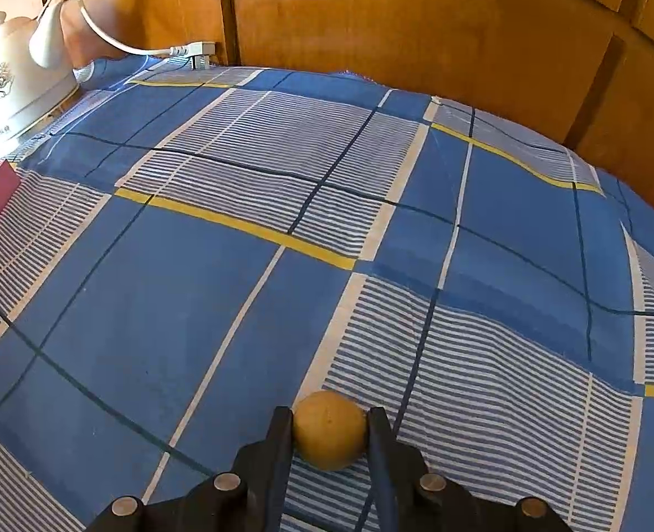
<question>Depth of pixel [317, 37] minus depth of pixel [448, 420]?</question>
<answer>approx. 7.2 inches</answer>
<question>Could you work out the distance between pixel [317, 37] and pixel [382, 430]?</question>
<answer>approx. 14.2 inches</answer>
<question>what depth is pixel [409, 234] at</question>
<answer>approx. 6.8 inches</answer>
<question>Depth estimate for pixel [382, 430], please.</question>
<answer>approx. 3.7 inches</answer>
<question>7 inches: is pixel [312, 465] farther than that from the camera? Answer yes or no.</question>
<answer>no</answer>
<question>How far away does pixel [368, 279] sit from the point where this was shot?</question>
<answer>approx. 6.1 inches</answer>
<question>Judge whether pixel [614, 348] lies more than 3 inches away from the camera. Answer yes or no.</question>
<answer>yes</answer>
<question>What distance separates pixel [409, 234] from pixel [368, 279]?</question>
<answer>approx. 1.5 inches</answer>
